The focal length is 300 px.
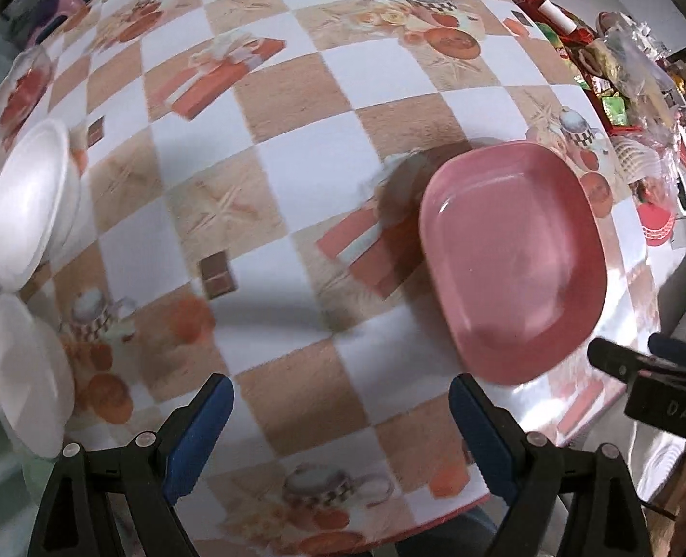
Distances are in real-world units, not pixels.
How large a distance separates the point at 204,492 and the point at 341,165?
247 mm

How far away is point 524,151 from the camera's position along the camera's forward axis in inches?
6.13

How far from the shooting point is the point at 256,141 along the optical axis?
16.5 cm

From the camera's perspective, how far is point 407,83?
169mm

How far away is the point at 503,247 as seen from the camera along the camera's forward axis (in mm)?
167

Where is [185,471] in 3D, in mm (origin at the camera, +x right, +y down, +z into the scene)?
(-46, 55, 63)

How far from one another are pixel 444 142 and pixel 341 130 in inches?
2.62

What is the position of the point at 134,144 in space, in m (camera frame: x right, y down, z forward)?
(-0.153, -0.103, 0.163)

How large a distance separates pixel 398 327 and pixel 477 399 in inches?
3.33

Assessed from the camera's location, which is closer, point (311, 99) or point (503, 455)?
point (503, 455)

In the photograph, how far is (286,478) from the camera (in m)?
0.162

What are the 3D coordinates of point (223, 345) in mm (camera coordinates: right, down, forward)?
(-70, 39, 162)

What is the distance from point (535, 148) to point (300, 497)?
0.287 meters

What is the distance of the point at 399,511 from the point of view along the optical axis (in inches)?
6.53

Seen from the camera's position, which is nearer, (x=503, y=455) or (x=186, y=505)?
(x=503, y=455)

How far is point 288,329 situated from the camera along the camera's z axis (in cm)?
16.4

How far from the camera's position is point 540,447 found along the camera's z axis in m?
0.058

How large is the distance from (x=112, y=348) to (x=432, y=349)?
0.718 feet

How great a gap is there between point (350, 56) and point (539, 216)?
172mm

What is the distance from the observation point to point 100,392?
0.522ft

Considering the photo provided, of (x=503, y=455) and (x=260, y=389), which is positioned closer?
(x=503, y=455)
